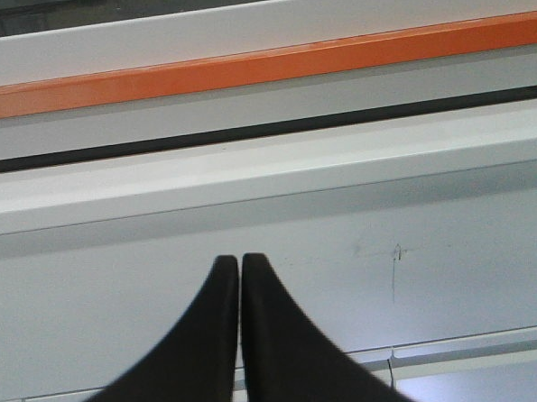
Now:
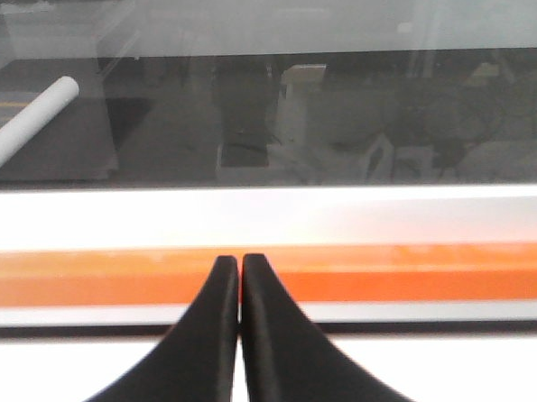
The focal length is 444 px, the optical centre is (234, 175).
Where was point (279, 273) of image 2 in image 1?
[233, 60]
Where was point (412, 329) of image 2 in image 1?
[345, 120]
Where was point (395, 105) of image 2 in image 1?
hidden
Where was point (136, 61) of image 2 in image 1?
hidden
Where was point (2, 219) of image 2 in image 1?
[34, 49]
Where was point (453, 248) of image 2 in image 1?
[356, 35]
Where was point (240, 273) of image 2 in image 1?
on the gripper
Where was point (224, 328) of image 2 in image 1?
on the gripper
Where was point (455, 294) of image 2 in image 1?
[359, 61]
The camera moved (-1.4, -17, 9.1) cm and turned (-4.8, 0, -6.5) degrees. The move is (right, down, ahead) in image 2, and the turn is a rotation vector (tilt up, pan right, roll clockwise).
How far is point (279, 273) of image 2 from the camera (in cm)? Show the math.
In image 1: (233, 60)
Lens distortion: small
With the camera's turn undone = (233, 60) rotated by (4.8, 0, 6.5) degrees = (248, 20)
Disparity in y = 20 − 273 = -253 px
Pixels from centre = 20 − 175 = -155 px
Depth = (focal length × move down − pixels from centre × move ahead) ÷ disparity = (444 × (-17) − (-155) × 9.1) ÷ (-253) = (-7548 − (-1410.5)) ÷ (-253) = -6137.5 ÷ (-253) = 24.3 cm
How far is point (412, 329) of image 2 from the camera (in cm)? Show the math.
In image 1: (345, 120)
Lens distortion: small
With the camera's turn undone = (345, 120) rotated by (4.8, 0, 6.5) degrees = (354, 95)
Disparity in y = 95 − 329 = -234 px
Pixels from centre = 95 − 175 = -80 px
Depth = (focal length × move down − pixels from centre × move ahead) ÷ disparity = (444 × (-17) − (-80) × 9.1) ÷ (-234) = (-7548 − (-728)) ÷ (-234) = -6820 ÷ (-234) = 29.1 cm
